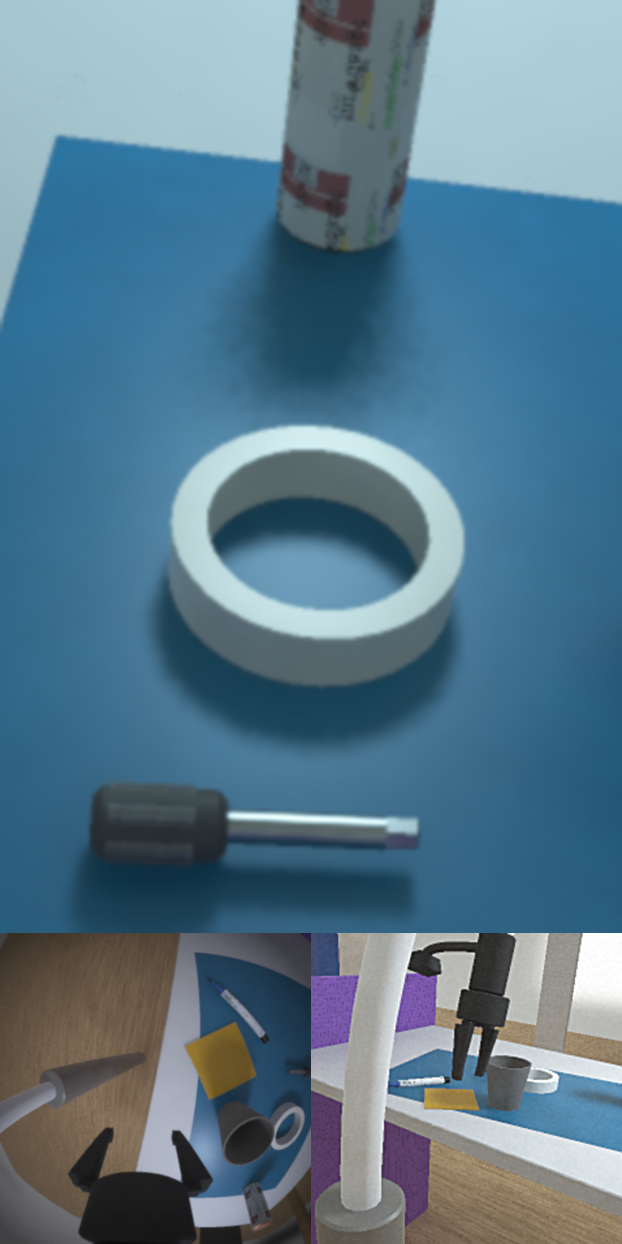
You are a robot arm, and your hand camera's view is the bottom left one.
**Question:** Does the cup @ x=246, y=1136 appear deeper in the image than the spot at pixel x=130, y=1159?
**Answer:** no

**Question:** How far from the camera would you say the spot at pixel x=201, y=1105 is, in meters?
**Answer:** approximately 0.235 m

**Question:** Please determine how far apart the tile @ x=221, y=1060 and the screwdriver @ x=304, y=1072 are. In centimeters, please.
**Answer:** approximately 18.6 cm

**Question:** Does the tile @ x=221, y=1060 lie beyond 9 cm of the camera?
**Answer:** yes

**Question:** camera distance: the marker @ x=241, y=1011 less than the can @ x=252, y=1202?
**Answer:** yes

